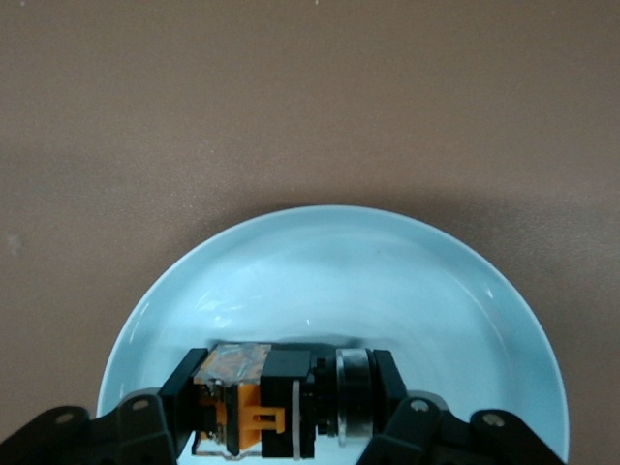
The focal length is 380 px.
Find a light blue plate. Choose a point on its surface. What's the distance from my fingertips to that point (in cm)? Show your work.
Where the fingertips would meet: at (289, 378), depth ≈ 16.4 cm
Light blue plate: at (358, 276), depth ≈ 15.4 cm
Ahead = object depth − fingertip depth = 15.4 − 16.4 = -1.0 cm
Right of the fingertips ≈ 2.9 cm
Down from the fingertips ≈ -4.6 cm
Distance = √(ahead² + right² + down²) = √((-1.0)² + 2.9² + (-4.6)²) = 5.5 cm
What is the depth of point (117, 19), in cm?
15.8
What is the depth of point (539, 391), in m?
0.149
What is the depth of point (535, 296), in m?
0.164
